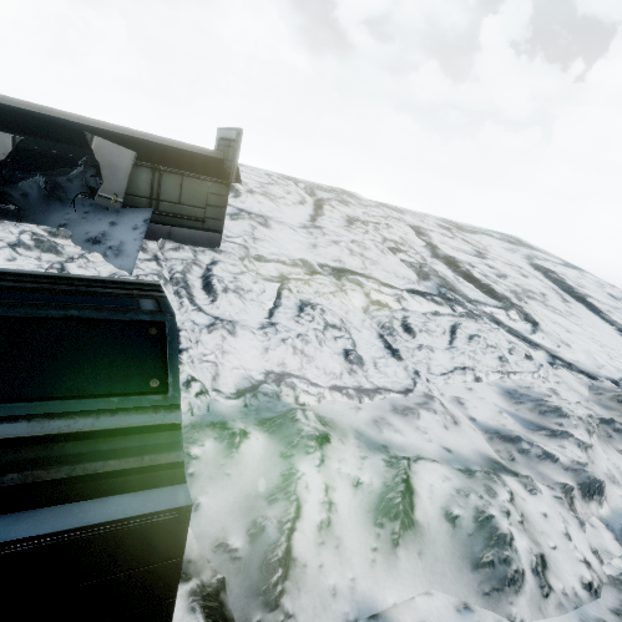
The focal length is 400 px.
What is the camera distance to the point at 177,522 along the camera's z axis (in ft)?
8.97

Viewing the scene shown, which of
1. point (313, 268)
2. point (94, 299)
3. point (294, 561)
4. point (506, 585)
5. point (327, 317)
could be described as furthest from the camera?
point (313, 268)

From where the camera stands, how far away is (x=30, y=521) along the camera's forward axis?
234 cm

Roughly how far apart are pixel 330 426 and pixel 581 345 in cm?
1655

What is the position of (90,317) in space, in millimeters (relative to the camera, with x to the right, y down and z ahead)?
(-1688, 52, 3072)

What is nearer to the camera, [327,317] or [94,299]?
[94,299]

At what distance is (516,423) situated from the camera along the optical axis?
10643mm

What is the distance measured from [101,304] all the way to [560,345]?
1965 centimetres

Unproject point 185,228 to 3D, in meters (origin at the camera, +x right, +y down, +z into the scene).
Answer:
(-4.46, -2.90, 14.33)

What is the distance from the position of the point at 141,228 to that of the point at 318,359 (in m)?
7.08

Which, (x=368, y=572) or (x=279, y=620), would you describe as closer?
(x=279, y=620)

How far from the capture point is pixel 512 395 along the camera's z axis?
472 inches

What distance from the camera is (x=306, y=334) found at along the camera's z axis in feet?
37.3

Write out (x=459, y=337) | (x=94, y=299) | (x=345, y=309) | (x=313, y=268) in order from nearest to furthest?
1. (x=94, y=299)
2. (x=345, y=309)
3. (x=459, y=337)
4. (x=313, y=268)

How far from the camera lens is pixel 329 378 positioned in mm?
10111

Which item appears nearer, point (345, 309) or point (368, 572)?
point (368, 572)

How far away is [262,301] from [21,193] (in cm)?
836

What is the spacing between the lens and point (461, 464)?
817cm

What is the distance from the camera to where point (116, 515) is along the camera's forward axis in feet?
8.24

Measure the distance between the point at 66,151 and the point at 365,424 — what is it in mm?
14796

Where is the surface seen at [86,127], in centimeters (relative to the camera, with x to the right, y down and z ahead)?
(-702, -573, 1279)

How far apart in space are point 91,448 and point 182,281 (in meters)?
9.53

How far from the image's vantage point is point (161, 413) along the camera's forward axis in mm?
3042
